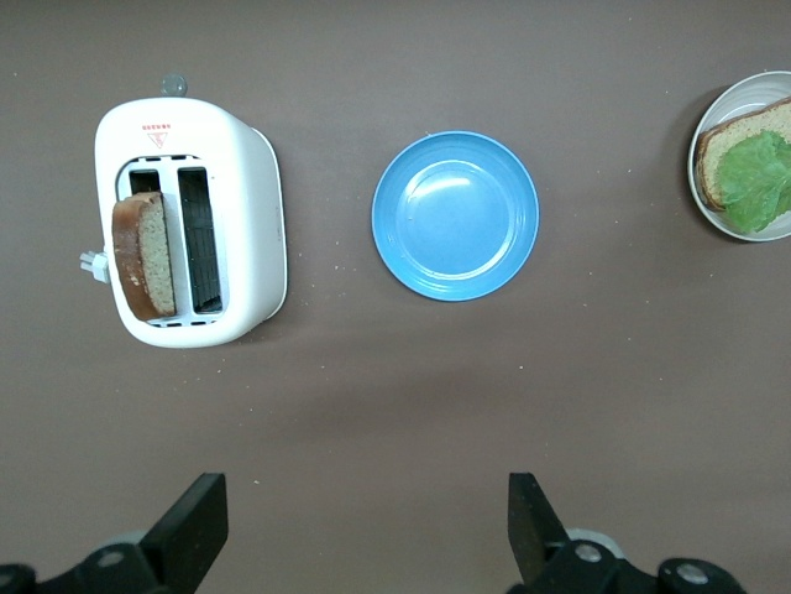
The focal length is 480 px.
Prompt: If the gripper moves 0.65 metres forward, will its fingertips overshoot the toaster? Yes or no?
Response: yes

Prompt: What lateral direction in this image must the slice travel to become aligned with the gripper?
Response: right

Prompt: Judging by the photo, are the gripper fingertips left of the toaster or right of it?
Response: right

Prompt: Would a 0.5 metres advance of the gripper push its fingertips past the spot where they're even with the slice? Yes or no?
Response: yes

